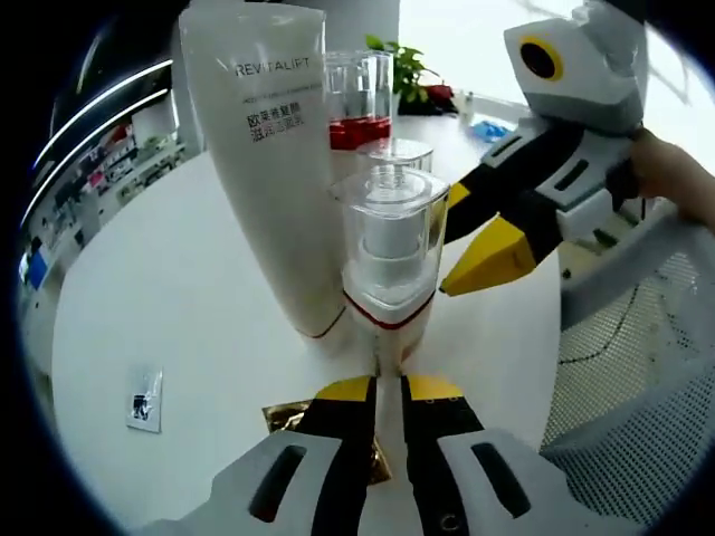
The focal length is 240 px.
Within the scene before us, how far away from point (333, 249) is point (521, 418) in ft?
0.510

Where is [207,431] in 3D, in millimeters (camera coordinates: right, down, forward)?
(-119, 107, 101)

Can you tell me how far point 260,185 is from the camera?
0.061m

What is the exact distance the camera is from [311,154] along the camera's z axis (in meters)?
0.074

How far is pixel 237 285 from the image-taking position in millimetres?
193

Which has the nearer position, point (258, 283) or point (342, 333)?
point (342, 333)

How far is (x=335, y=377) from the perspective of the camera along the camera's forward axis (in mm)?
140

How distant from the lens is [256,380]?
13.4cm

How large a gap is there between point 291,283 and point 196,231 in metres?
0.288

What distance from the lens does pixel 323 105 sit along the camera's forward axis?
0.232 ft

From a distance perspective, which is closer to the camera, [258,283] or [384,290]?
[384,290]

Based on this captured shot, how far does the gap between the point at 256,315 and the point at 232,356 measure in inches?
1.59

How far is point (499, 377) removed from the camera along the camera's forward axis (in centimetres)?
13.7

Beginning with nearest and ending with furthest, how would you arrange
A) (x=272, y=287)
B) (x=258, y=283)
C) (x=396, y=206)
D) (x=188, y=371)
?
1. (x=396, y=206)
2. (x=272, y=287)
3. (x=188, y=371)
4. (x=258, y=283)

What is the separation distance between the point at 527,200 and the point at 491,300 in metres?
0.110

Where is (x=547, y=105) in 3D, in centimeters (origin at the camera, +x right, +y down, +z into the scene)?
(10.0, -10.1, 8.6)

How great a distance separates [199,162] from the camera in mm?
556

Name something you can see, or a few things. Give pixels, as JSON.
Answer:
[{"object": "small clear-capped bottle", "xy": [388, 251]}]
